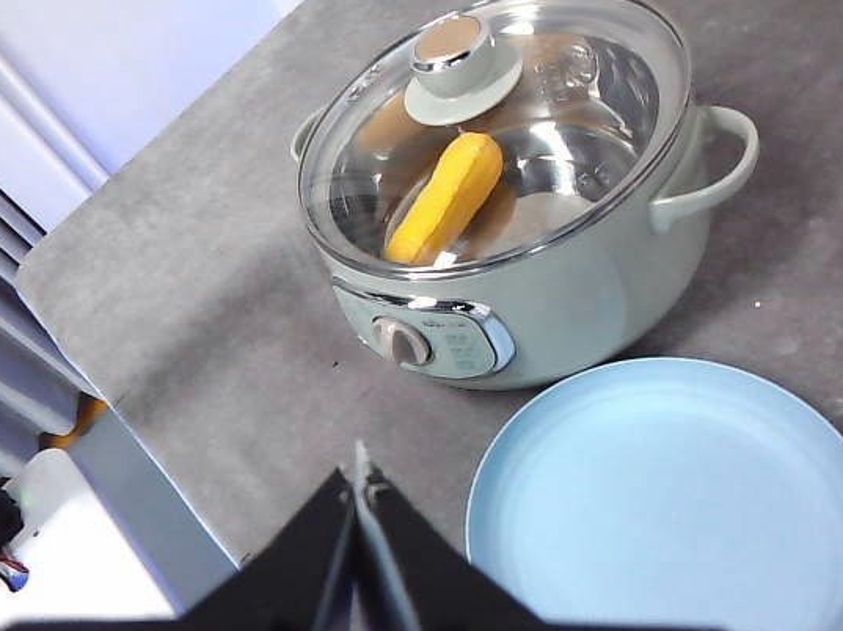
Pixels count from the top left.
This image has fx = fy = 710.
Prompt: Work out where to send the fingers, relative to themselves, to reach the plate seen at [660, 514].
Response: It's 6.4 inches right, 5.9 inches down and 8.2 inches forward.

